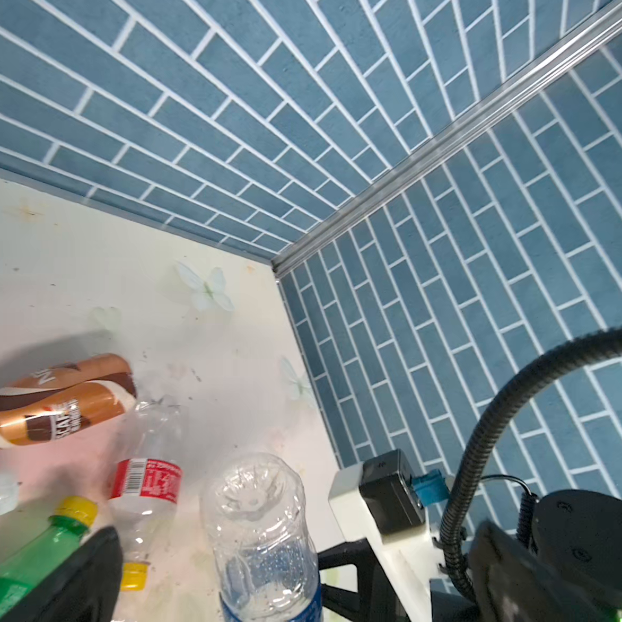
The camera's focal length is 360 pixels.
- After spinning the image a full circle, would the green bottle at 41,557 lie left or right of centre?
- Left.
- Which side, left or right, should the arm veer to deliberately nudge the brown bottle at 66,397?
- Left.
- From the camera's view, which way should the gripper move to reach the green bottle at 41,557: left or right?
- Left.
